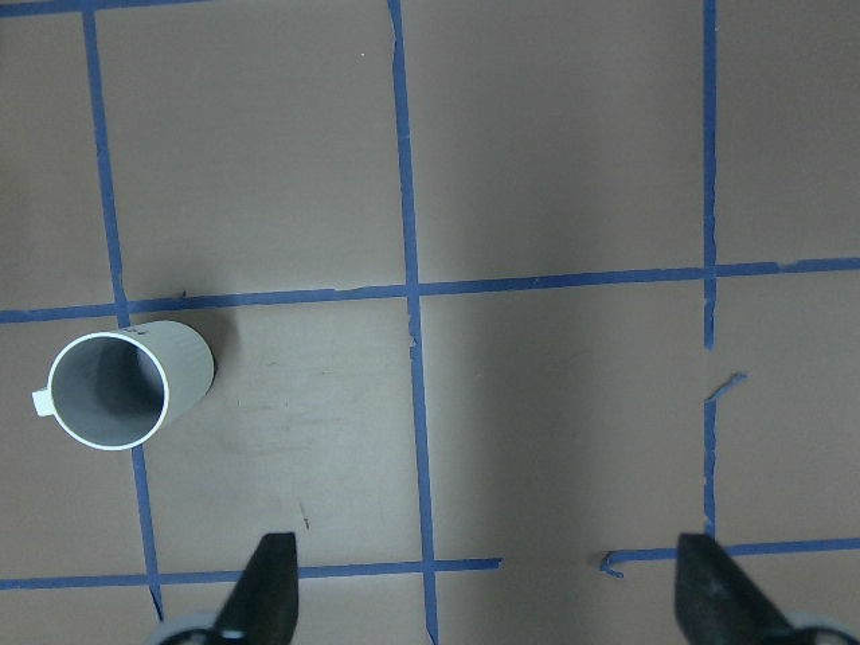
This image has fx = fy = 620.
Measure how far the mug at x=121, y=383 is from the gripper's fingertips. A rough figure will do. Reply in plain English.
Answer:
The mug at x=121, y=383 lies roughly 43 centimetres from the fingertips.
